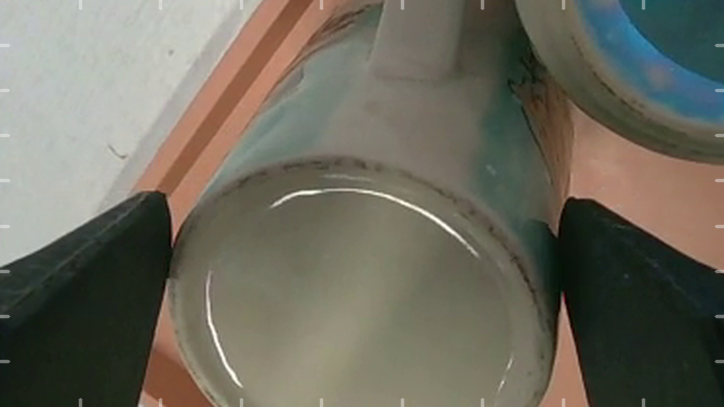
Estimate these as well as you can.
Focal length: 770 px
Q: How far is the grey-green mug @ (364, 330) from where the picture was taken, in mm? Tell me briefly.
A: 139 millimeters.
